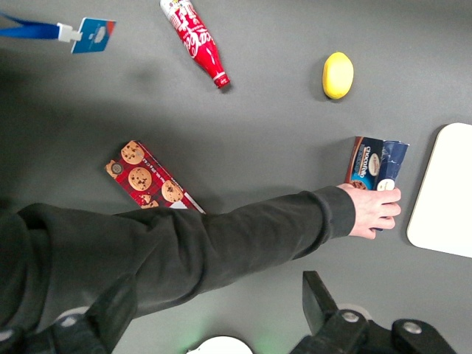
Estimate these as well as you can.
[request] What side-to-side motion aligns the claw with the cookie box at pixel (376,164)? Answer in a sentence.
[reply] The left-right offset of the cookie box at pixel (376,164) with respect to the end effector is 9.5 inches right.
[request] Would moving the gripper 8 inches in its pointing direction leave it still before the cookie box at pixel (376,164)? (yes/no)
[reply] yes
